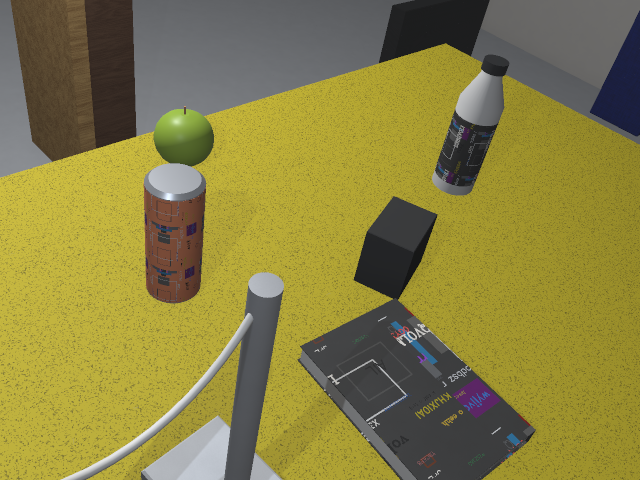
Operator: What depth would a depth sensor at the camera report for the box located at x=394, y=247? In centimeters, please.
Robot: 63.5
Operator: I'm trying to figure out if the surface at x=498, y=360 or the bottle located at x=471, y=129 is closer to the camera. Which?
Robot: surface at x=498, y=360
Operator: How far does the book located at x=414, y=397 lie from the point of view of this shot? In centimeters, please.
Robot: 55.6
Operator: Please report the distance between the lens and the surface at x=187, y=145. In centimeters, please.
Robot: 74.9
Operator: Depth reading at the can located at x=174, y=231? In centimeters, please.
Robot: 55.6
